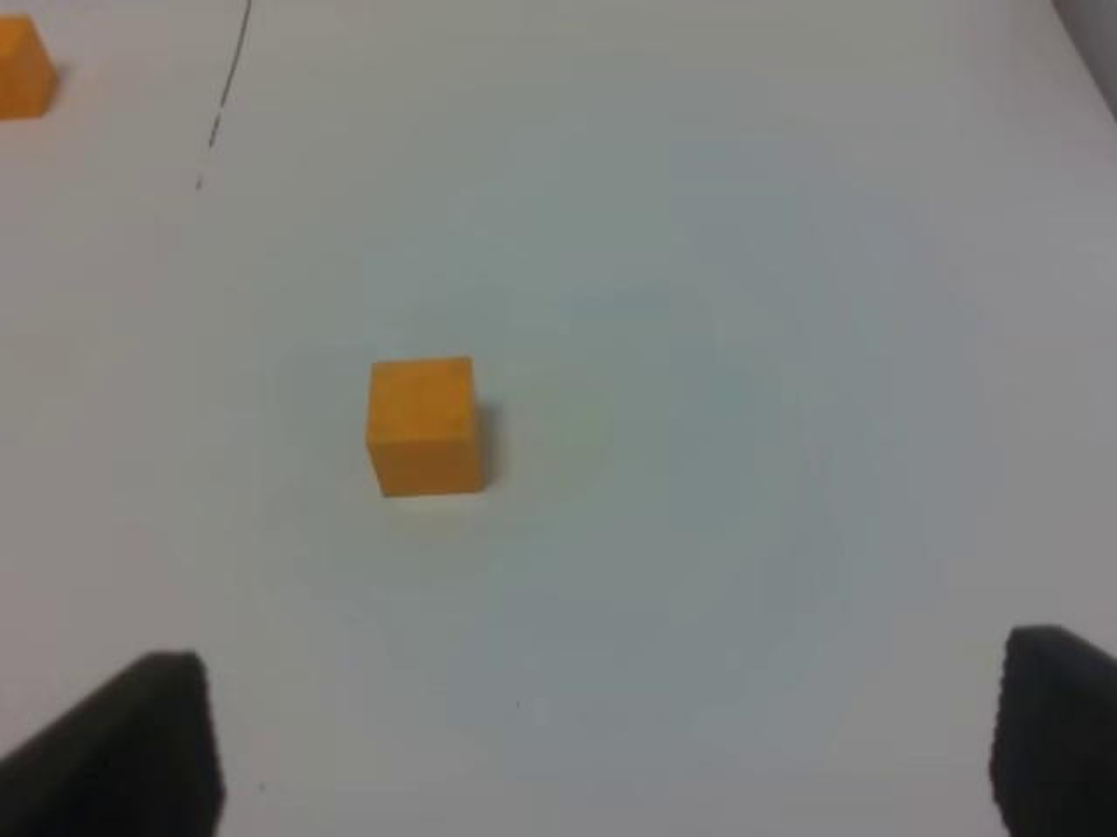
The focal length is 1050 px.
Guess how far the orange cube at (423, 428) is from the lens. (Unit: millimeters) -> 377
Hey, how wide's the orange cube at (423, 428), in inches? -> 1.6
